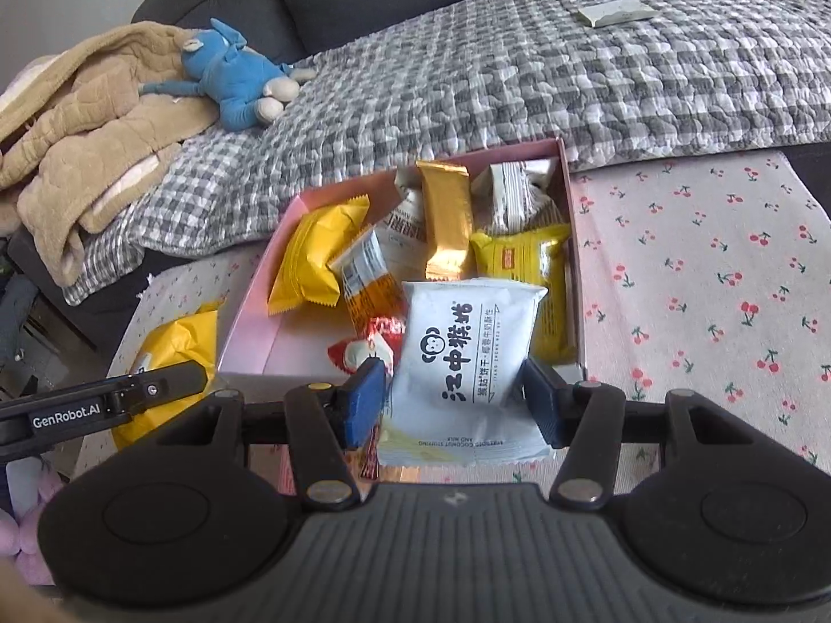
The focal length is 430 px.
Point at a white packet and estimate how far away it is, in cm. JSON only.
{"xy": [455, 407], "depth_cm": 12.6}
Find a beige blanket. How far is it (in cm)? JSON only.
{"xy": [106, 134], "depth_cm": 59.7}
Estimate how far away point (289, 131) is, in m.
0.49
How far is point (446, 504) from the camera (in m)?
0.05
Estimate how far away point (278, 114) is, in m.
0.60
